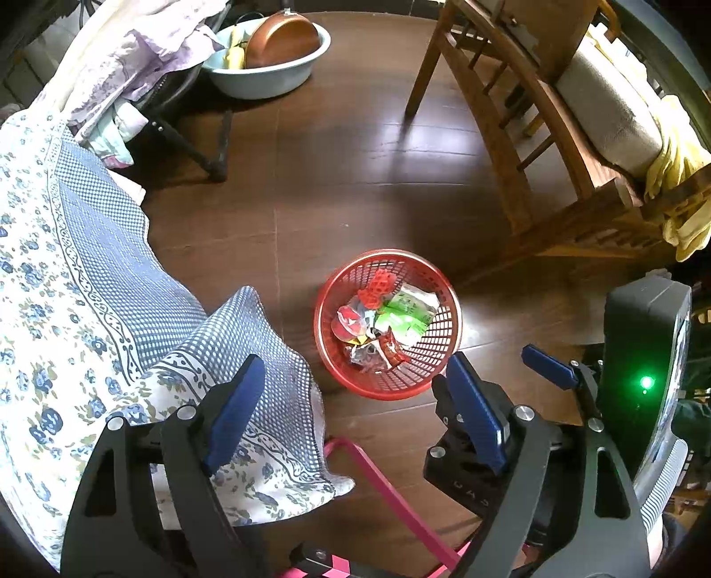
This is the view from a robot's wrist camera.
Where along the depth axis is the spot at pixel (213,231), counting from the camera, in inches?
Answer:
21.5 inches
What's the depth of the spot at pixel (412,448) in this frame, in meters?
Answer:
0.492 meters
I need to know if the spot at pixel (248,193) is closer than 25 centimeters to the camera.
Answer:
No
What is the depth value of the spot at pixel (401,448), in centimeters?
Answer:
49.1 centimeters
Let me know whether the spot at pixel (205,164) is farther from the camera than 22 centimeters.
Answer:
Yes
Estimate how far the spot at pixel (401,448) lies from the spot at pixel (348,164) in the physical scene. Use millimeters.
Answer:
649 millimeters
